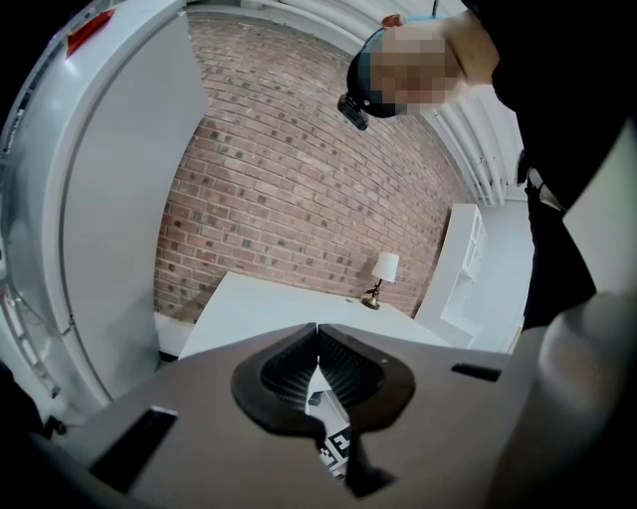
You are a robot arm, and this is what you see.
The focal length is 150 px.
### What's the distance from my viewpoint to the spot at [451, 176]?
130.4 centimetres

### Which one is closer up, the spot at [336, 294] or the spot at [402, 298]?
The spot at [336, 294]

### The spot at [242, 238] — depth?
70.2 centimetres

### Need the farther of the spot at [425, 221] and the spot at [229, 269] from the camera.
The spot at [425, 221]

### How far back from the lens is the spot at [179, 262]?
59.7 centimetres

